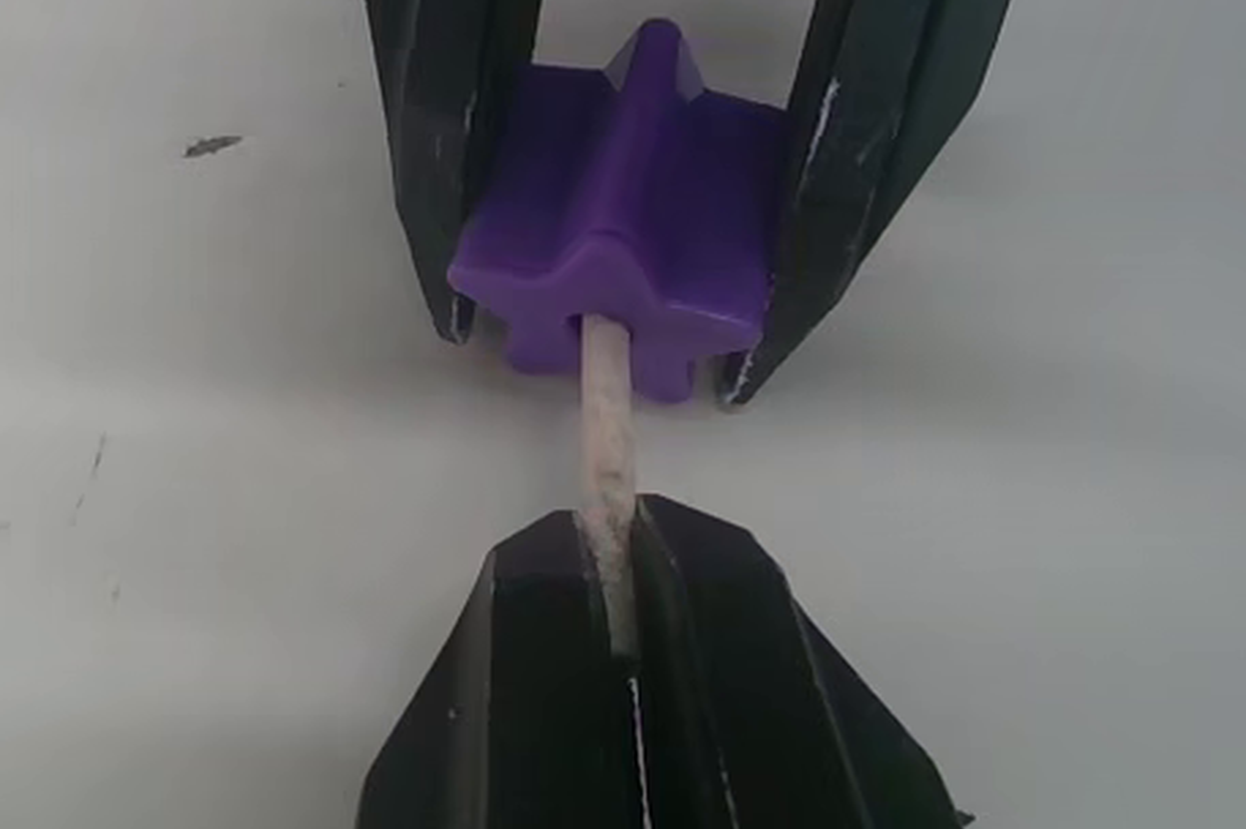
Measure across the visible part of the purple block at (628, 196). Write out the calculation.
Real size ~ 3.2 cm
Endpoints: (602, 314), (668, 24)
Size in pixels = sqrt((668 - 602)**2 + (314 - 24)**2) = 297 px
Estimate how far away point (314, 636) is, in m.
0.115
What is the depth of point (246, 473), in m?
0.124
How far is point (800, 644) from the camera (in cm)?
7.1
